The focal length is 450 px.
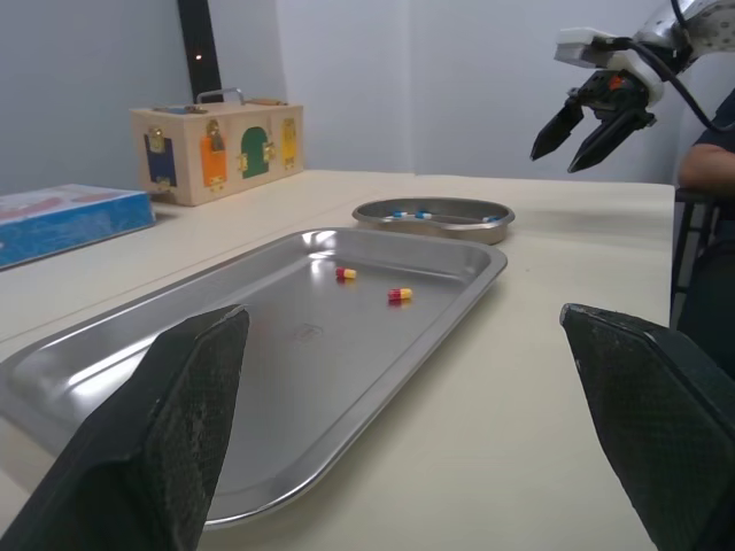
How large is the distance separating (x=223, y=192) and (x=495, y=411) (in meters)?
0.615

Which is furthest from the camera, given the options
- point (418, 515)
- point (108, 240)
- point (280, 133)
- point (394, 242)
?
point (280, 133)

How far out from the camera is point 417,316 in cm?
31.5

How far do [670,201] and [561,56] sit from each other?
0.234 meters

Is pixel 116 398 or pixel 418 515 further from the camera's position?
pixel 418 515

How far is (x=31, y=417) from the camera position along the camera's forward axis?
213mm

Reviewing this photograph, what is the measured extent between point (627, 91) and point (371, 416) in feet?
1.297

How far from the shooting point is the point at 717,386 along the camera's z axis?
0.063 metres

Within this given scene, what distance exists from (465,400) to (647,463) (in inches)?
6.20

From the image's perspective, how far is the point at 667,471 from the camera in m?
0.068

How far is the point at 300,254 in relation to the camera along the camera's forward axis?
431 mm

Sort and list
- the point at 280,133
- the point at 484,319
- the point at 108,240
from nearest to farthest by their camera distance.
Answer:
1. the point at 484,319
2. the point at 108,240
3. the point at 280,133

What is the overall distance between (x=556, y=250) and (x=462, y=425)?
0.835 feet

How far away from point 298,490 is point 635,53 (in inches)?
18.15

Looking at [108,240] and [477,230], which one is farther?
[108,240]

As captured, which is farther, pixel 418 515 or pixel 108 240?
pixel 108 240

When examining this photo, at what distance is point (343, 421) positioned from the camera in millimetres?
191

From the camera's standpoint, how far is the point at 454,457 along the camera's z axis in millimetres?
193

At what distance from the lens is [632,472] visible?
7.8 centimetres

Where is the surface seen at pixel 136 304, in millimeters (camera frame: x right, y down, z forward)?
(-161, 20, 311)

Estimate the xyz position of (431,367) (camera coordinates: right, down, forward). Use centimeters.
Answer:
(3.4, 5.1, 25.5)

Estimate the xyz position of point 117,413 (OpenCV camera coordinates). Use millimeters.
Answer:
(-33, 18, 59)

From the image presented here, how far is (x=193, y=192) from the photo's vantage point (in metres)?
0.674
